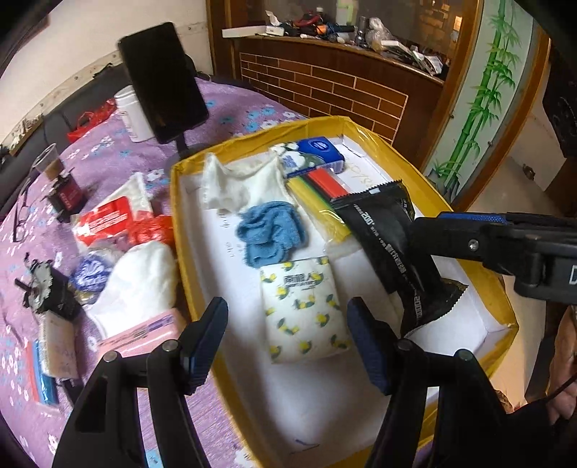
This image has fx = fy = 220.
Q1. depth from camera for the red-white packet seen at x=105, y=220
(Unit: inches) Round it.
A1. It's about 7 in away.

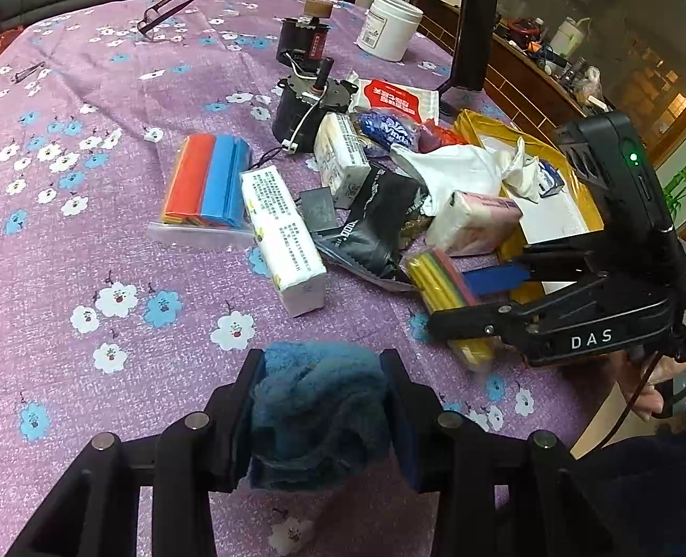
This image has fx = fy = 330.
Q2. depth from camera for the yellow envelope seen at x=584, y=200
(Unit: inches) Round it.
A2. It's about 15 in away.

